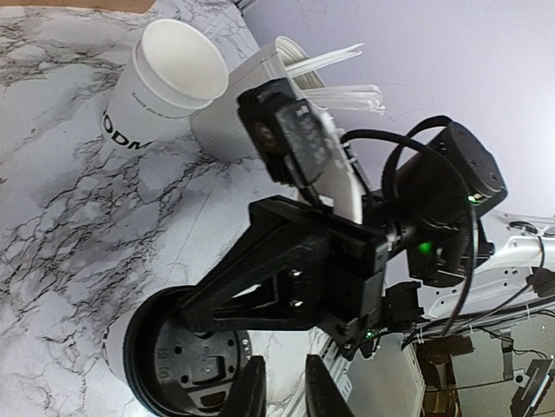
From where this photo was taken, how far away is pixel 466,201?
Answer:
approx. 159 mm
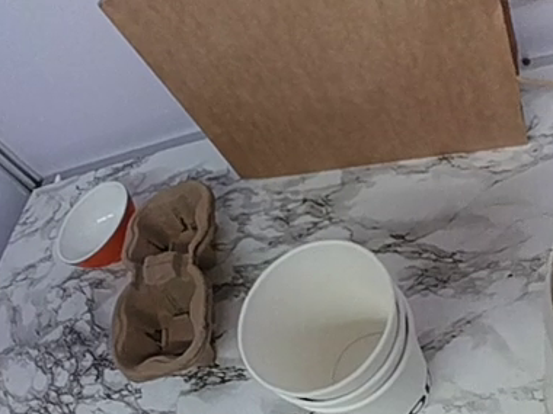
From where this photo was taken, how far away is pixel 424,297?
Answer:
approx. 382 mm
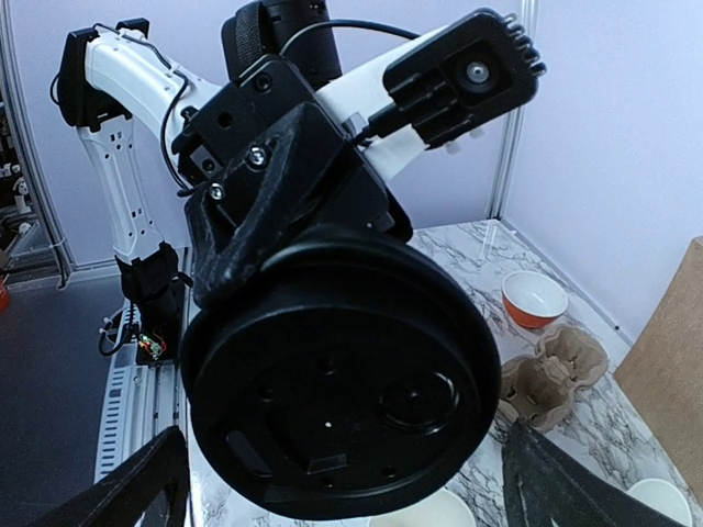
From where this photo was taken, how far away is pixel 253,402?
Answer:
approx. 82 mm
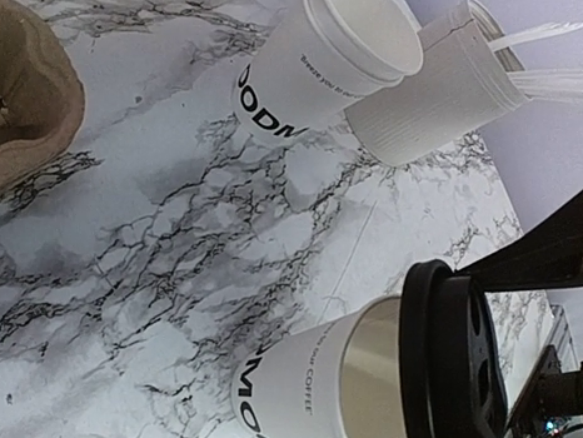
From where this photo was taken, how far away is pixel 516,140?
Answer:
approx. 625 mm
